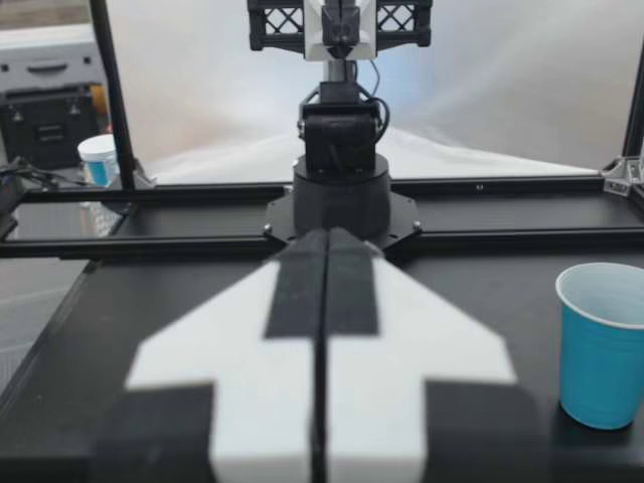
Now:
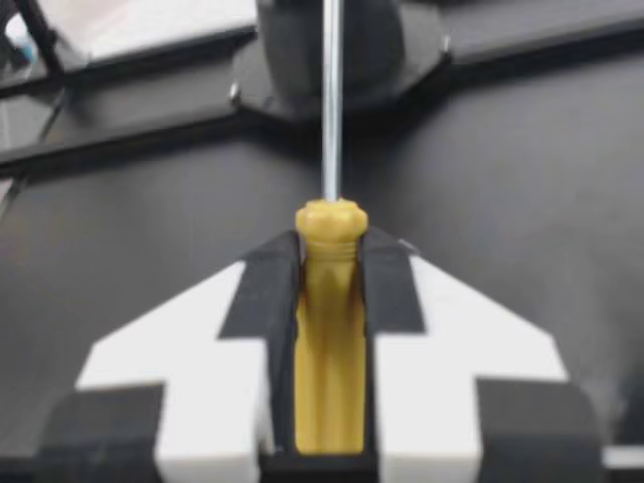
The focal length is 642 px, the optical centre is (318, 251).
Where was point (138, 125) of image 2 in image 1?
[190, 238]
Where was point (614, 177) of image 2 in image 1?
[515, 328]
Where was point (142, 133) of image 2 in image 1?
[193, 244]
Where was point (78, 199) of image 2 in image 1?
[140, 282]
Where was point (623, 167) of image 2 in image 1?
[522, 323]
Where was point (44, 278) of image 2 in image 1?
[114, 329]
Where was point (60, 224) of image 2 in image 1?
[126, 296]
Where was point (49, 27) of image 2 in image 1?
[133, 157]
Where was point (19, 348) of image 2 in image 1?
[96, 371]
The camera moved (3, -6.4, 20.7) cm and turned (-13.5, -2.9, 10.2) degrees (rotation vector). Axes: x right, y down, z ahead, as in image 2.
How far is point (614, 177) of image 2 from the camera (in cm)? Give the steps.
Match in image 1: (515, 328)
Lens distortion: small
With the camera's turn undone = (515, 328) rotated by (13.5, 2.9, -10.2) degrees = (550, 137)
Parallax in x = 550 − 614 = -64 px
Pixels from centre = 550 − 318 = 232 px
Depth = (focal length × move right − pixels from centre × move ahead) / parallax = (642 × 3 − 232 × 20.7) / (-64) = (1926 − 4802.4) / (-64) = -2876.4 / (-64) = 44.9 cm
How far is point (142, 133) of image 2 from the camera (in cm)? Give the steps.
Match in image 1: (193, 244)
Lens distortion: small
With the camera's turn undone = (193, 244) rotated by (13.5, 2.9, -10.2) degrees = (211, 111)
Parallax in x = 211 − 142 = 69 px
Pixels from centre = 211 − 318 = -107 px
Depth = (focal length × move right − pixels from centre × move ahead) / parallax = (642 × 3 − (-107) × 20.7) / 69 = (1926 − (-2214.9)) / 69 = 4140.9 / 69 = 60.0 cm
